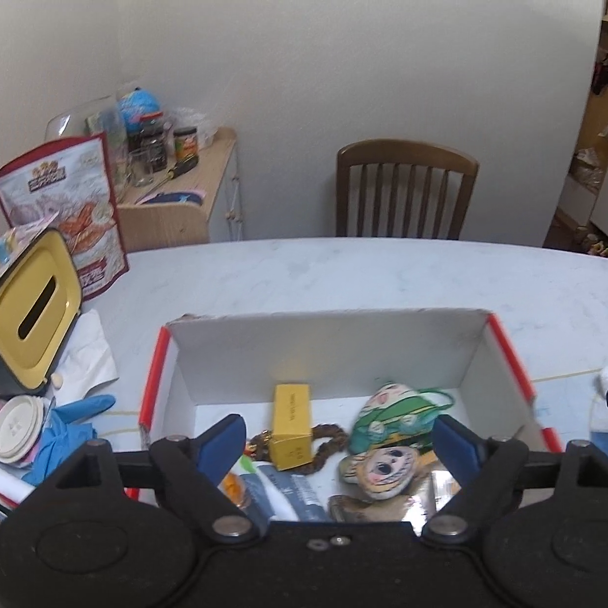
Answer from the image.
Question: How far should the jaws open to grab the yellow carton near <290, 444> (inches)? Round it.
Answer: 1 in

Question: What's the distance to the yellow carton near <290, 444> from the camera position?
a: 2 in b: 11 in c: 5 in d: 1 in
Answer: b: 11 in

